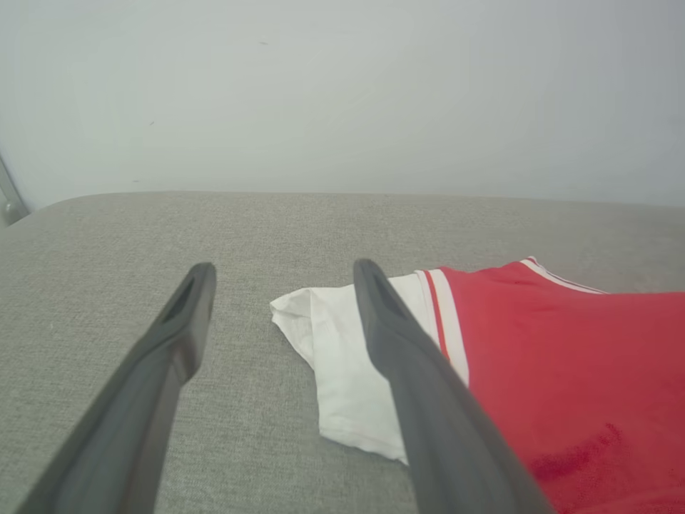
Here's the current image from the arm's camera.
Going straight from the surface at [633, 236] to the surface at [266, 209] covers 38.5 cm.
Straight-line distance, the surface at [336, 172] to the surface at [118, 250]: 39.9 cm.
The surface at [348, 47] lies at a distance from the surface at [295, 467] of about 53.9 cm.
The additional distance from the camera to the surface at [266, 209], beyond the surface at [295, 467], is 23.1 cm.
The range from the camera to the surface at [348, 47] is 51.1 cm.
Comparing the surface at [118, 250] and the surface at [336, 172], the more distant object is the surface at [336, 172].
The camera is separated from the surface at [633, 236] by 37.3 cm.
